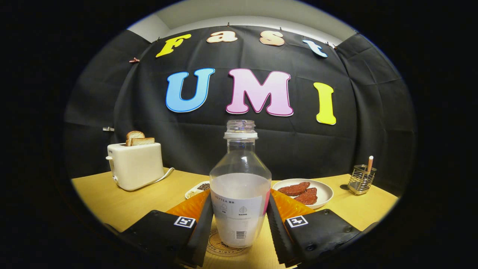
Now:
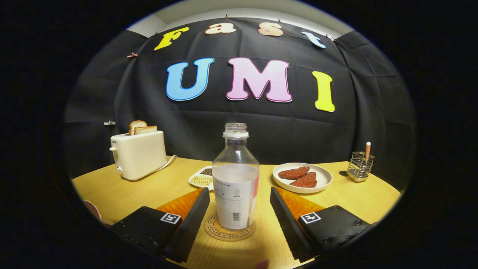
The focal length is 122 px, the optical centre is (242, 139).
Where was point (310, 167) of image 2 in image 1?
[310, 183]
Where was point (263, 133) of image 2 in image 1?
[263, 149]
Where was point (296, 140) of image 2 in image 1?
[297, 154]
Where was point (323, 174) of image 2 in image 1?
[323, 189]
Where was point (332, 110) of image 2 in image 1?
[333, 122]
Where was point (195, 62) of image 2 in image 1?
[196, 73]
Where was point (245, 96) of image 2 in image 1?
[246, 109]
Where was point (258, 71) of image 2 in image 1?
[259, 84]
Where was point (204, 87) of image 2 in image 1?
[203, 99]
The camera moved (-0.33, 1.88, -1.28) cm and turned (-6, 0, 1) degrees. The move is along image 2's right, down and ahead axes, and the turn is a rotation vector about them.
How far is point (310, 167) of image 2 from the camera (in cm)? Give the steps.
Same point in image 1: (310, 183)
Lens distortion: too large to triangulate
Depth ≈ 40.2 cm
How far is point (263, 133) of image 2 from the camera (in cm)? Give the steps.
Same point in image 1: (263, 149)
Lens distortion: small
Without the rotation = (263, 149) rotated by (6, 0, -1) degrees = (263, 136)
Shift in y = 136 − 133 = 3 px, too small to triangulate
Depth ≈ 60.2 cm
